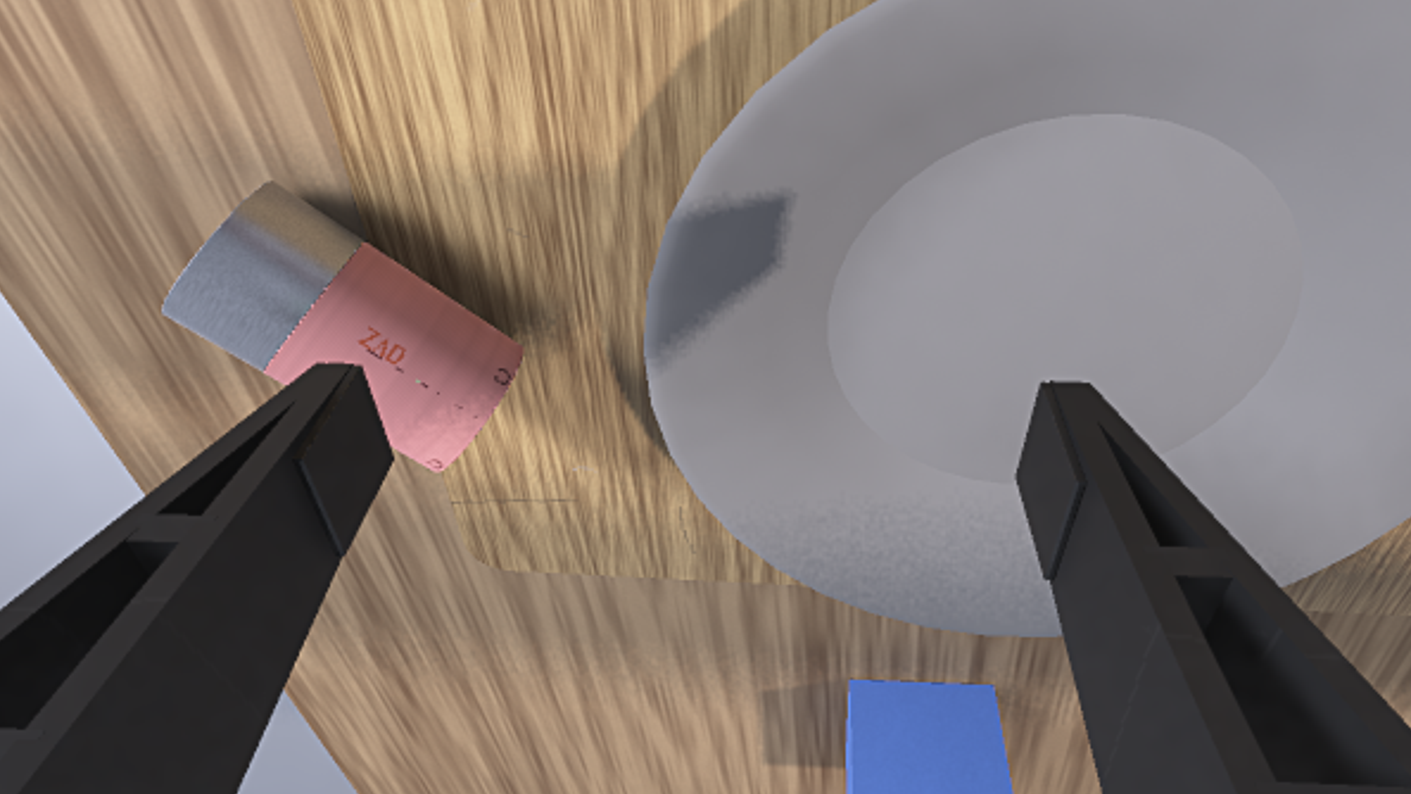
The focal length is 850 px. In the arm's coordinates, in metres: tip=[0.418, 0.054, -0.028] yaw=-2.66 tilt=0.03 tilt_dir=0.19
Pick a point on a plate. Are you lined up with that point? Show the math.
Plate: pixel (1110, 229)
Where the gripper would land: (732, 214)
Offset right in the picture: about 0.073 m
Offset up in the picture: about -0.009 m
Picture right, in the arm's axes = (cos(yaw), sin(yaw)) = (cos(-2.66), sin(-2.66)) = (-0.886, -0.463)
Picture up, in the arm's axes = (-sin(yaw), cos(yaw)) = (0.463, -0.886)
Move = offset right * picture right + offset up * picture up = 0.073 * (-0.886, -0.463) + (-0.009) * (0.463, -0.886) = (-0.069, -0.026) m
Target = tip + move = (0.418, 0.054) + (-0.069, -0.026) = (0.349, 0.028) m
Length of the move = sqrt((-0.069)^2 + (-0.026)^2) = 0.074 m
Lined up (within 0.02 m)? 0.074 >= 0.02, so no
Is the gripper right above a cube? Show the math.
Cube: pixel (927, 785)
Where the gripper would land: (732, 214)
Offset right in the picture: about 0.055 m
Offset up in the picture: about -0.178 m
Picture right, in the arm's axes = (cos(yaw), sin(yaw)) = (cos(-2.66), sin(-2.66)) = (-0.886, -0.463)
Picture up, in the arm's axes = (-sin(yaw), cos(yaw)) = (0.463, -0.886)
Move = offset right * picture right + offset up * picture up = 0.055 * (-0.886, -0.463) + (-0.178) * (0.463, -0.886) = (-0.131, 0.132) m
Target = tip + move = (0.418, 0.054) + (-0.131, 0.132) = (0.287, 0.186) m
Length of the move = sqrt((-0.131)^2 + 0.132^2) = 0.186 m
Lined up (within 0.02 m)? 0.186 >= 0.02, so no
